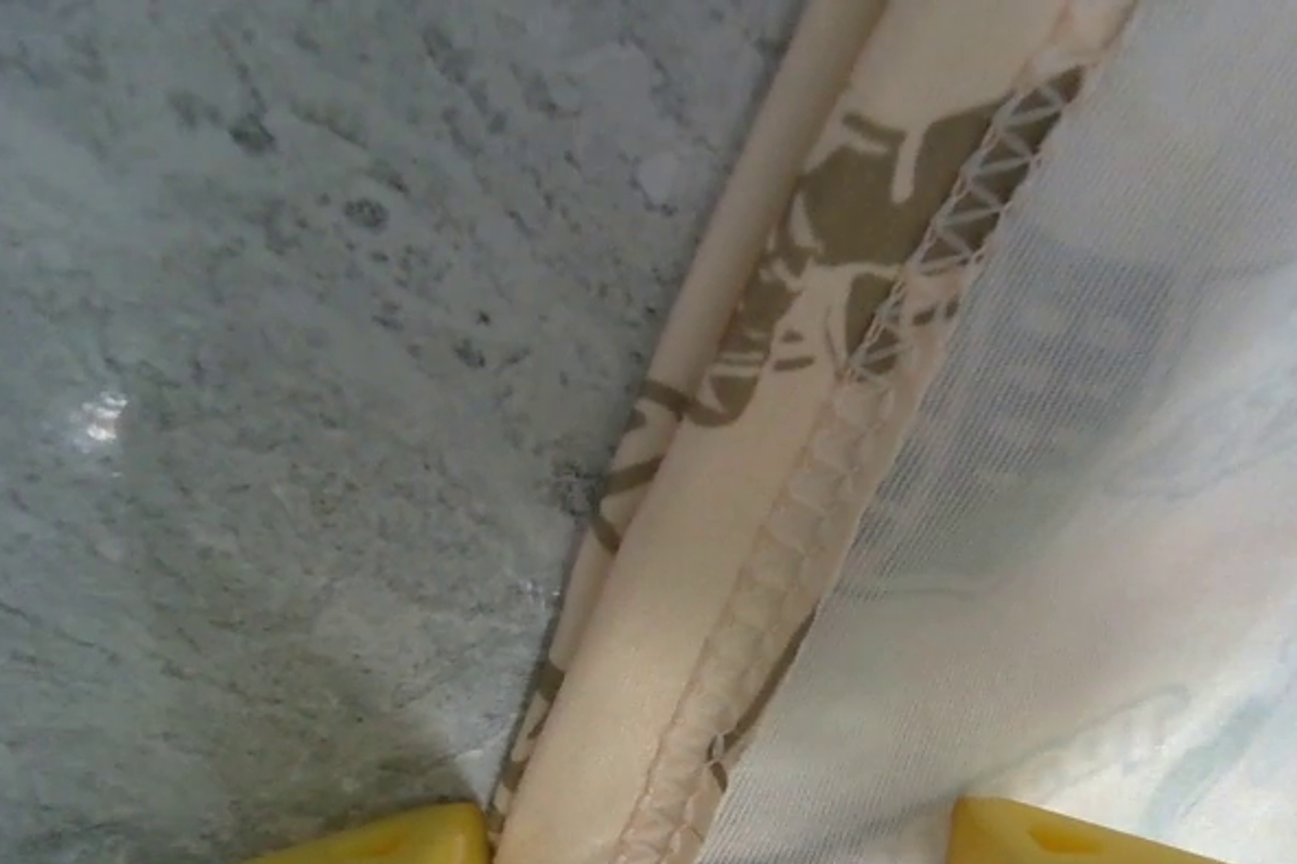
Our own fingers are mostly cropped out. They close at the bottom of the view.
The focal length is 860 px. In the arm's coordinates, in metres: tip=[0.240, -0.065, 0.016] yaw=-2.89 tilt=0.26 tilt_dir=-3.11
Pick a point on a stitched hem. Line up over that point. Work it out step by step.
Stitched hem: at (738, 657)
Going straight down, the gripper lands at: (713, 847)
Offset right in the picture: about 0.002 m
Offset up in the picture: about 0.025 m
Picture right, in the arm's axes = (cos(yaw), sin(yaw)) = (cos(-2.89), sin(-2.89)) = (-0.969, -0.249)
Picture up, in the arm's axes = (-sin(yaw), cos(yaw)) = (0.249, -0.969)
Move = offset right * picture right + offset up * picture up = 0.002 * (-0.969, -0.249) + 0.025 * (0.249, -0.969) = (0.004, -0.025) m
Goal = tip + move = (0.240, -0.065) + (0.004, -0.025) = (0.244, -0.090) m
Distance to move = sqrt(0.004^2 + (-0.025)^2) = 0.025 m
Lined up before the move (within 0.02 m)? 0.025 >= 0.02, so no
